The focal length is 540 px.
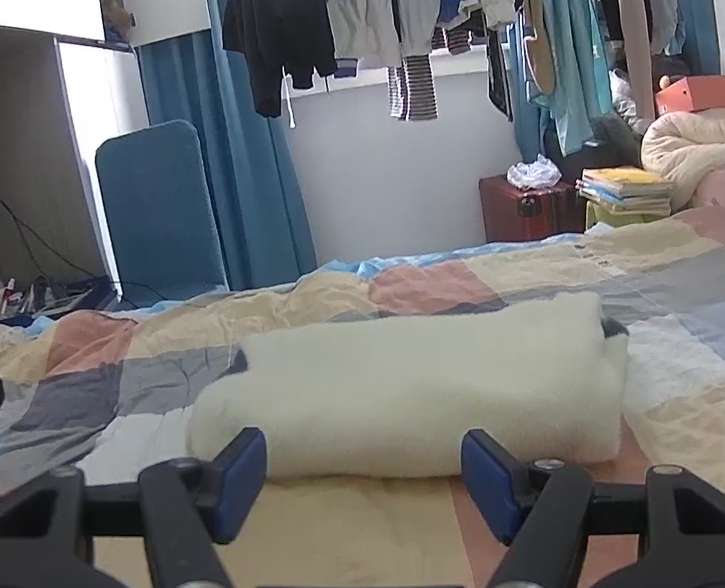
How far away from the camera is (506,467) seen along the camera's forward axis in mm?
99

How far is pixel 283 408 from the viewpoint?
1.587 ft

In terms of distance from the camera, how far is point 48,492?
0.246 ft

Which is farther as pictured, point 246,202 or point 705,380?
point 246,202

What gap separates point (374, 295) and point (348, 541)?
47.6cm

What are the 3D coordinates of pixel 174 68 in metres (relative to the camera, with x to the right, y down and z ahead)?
(-0.875, -1.062, 2.261)

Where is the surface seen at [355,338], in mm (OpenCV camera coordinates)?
(-7, 47, 567)

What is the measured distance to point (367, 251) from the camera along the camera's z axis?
2.756m

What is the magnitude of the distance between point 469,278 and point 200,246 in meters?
1.088

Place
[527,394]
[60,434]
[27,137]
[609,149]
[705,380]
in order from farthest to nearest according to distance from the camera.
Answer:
1. [609,149]
2. [27,137]
3. [60,434]
4. [705,380]
5. [527,394]

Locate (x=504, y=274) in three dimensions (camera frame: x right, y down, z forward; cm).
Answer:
(22.8, -3.2, 84.1)

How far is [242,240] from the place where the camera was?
243.6 centimetres

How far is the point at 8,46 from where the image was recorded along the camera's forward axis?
1.292 meters

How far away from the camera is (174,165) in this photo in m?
1.601

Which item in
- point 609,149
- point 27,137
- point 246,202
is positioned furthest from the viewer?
point 246,202

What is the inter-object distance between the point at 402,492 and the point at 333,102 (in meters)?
2.304

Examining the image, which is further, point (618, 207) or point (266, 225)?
point (266, 225)

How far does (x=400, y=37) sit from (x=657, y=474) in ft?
6.306

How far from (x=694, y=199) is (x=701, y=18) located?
3.421 feet

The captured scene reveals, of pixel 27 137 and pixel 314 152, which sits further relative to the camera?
pixel 314 152

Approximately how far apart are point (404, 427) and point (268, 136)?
2198 mm

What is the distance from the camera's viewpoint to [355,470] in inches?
17.52

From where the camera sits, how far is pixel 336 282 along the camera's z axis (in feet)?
2.930
